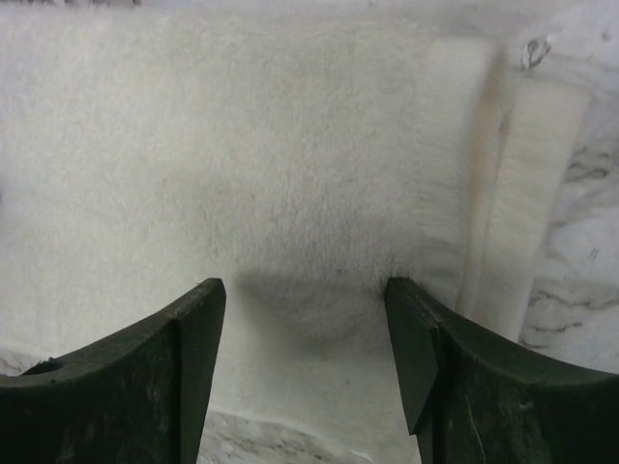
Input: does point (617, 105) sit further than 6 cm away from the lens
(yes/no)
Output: Yes
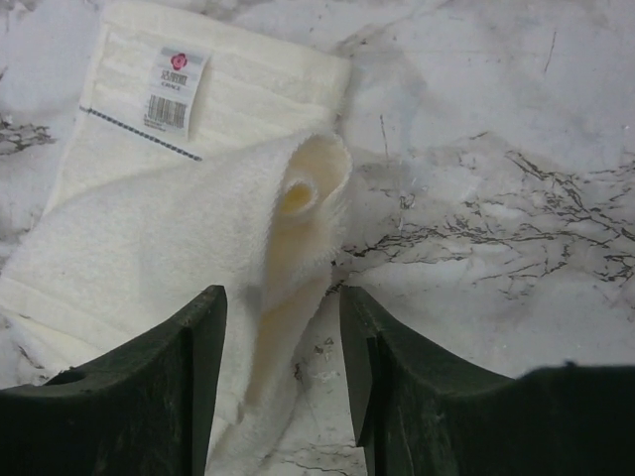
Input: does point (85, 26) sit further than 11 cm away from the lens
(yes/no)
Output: Yes
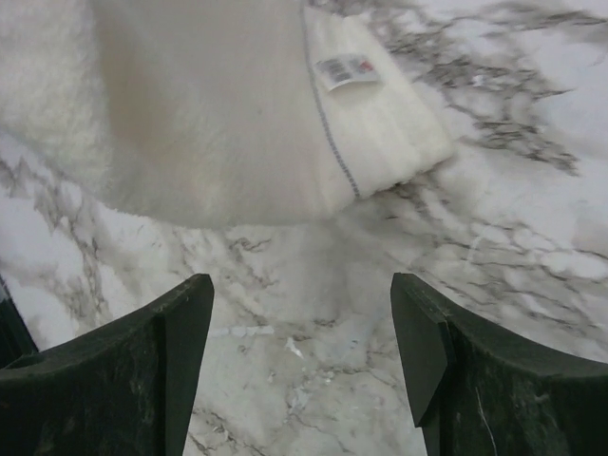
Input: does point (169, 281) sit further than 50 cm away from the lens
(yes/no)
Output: No
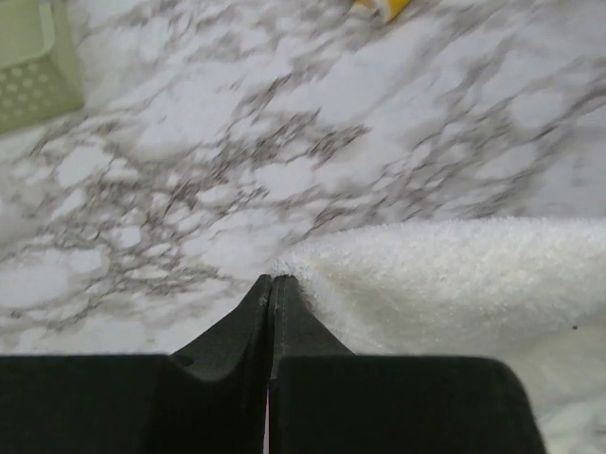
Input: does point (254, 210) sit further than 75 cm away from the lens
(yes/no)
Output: No
